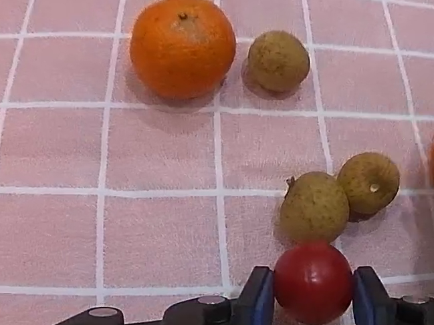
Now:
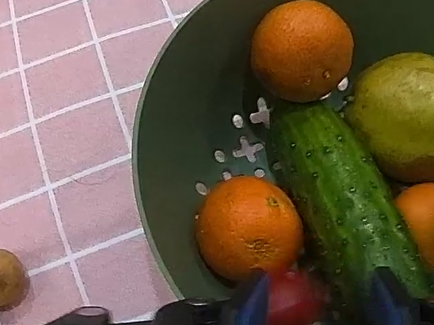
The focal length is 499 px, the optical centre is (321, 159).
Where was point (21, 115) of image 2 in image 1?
[385, 40]
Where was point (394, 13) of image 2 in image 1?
out of view
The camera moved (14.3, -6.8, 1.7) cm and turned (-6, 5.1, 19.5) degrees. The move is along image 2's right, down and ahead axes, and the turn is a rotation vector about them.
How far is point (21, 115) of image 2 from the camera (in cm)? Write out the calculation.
Match in image 1: (385, 40)
Lens distortion: too large to triangulate
Depth by eye ≈ 23.0 cm
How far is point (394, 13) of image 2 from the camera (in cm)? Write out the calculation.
Match in image 1: out of view, so can't triangulate
Depth by eye ≈ 23.4 cm
